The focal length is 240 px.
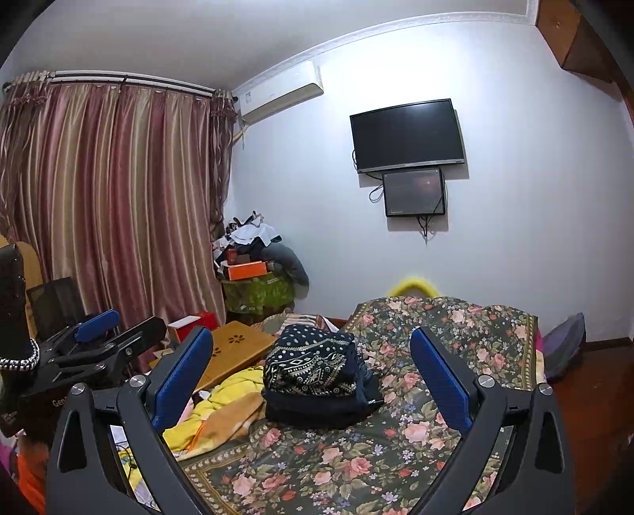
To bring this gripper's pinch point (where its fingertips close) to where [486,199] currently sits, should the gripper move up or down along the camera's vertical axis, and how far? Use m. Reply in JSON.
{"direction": "up", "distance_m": 0.420}

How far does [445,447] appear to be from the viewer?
299 millimetres

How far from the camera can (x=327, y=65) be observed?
1533mm

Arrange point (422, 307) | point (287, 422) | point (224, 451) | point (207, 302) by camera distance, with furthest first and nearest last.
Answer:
point (207, 302)
point (422, 307)
point (287, 422)
point (224, 451)

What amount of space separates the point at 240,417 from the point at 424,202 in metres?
1.435

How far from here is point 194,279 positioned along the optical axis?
6.056ft

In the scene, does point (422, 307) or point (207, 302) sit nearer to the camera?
point (422, 307)

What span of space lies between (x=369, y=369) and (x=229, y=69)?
99.17 inches

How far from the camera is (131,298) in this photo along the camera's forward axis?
140.5 centimetres

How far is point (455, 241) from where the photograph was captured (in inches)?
53.34

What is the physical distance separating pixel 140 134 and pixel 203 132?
2.180ft

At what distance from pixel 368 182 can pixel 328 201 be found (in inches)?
13.56

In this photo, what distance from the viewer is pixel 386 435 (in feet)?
1.265

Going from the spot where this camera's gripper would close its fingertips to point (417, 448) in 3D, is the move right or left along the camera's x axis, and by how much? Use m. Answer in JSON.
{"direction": "right", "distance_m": 0.205}

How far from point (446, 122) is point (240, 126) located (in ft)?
6.329

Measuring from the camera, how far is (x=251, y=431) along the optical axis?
50.2cm

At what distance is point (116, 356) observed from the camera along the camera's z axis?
3.81 inches

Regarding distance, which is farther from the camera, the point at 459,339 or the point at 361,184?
the point at 361,184

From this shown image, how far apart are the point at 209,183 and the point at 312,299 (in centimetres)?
143.6

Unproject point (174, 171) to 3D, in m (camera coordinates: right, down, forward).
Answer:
(-1.139, -0.767, 1.743)

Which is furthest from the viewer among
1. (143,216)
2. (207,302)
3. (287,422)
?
(207,302)

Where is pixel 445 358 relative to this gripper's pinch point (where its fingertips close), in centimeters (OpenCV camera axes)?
(5.7, 0.5, -4.3)

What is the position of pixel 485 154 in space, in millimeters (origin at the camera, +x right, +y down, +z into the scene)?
(1096, -666, 1115)

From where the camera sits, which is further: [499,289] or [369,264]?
[369,264]

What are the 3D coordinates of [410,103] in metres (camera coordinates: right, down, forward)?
(0.665, -1.037, 1.250)

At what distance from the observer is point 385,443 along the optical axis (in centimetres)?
36.9

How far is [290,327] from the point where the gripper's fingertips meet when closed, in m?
0.536
